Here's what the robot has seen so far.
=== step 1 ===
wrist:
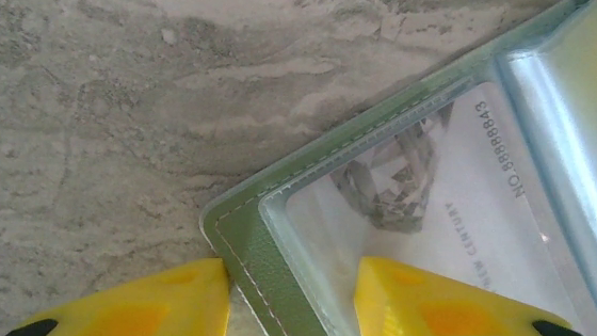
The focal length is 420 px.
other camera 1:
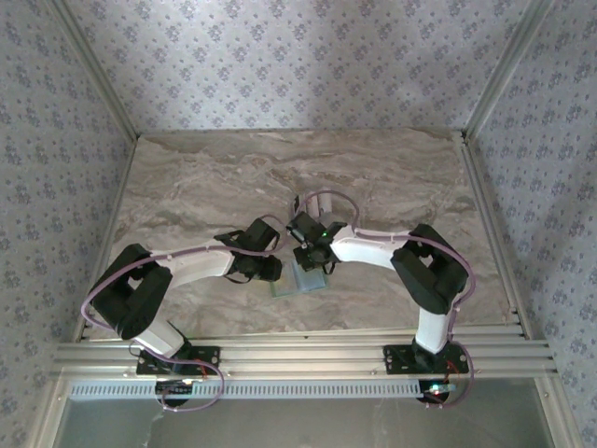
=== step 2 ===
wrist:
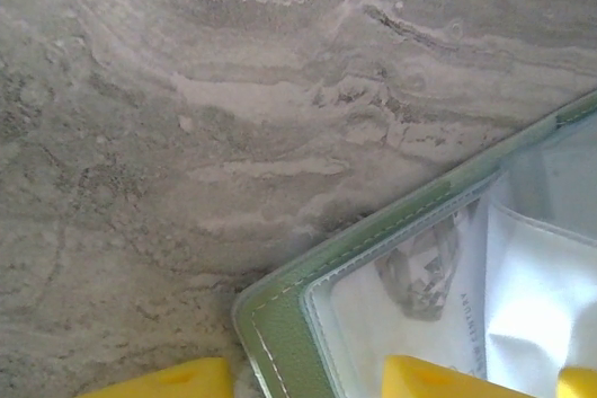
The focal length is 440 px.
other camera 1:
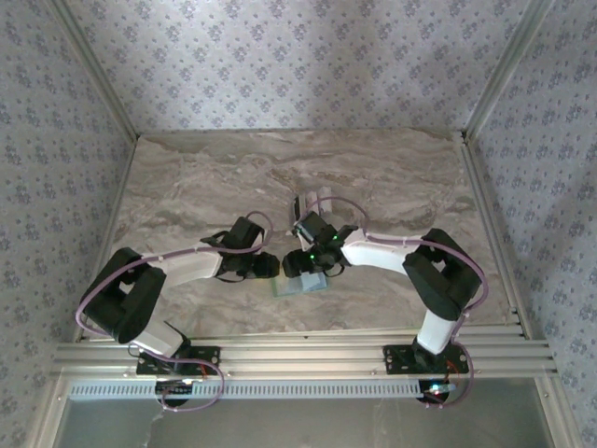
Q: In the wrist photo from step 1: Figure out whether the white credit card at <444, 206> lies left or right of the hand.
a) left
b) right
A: b
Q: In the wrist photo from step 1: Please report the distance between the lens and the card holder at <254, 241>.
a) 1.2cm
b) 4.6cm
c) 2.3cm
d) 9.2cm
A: d
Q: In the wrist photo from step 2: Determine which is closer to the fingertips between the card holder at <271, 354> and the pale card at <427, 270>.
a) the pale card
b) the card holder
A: b
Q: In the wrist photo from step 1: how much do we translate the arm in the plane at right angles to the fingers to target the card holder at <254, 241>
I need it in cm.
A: 0.9cm left / 0.9cm up
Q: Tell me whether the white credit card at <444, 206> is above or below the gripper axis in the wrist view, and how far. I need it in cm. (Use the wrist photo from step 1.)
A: 1.3cm up
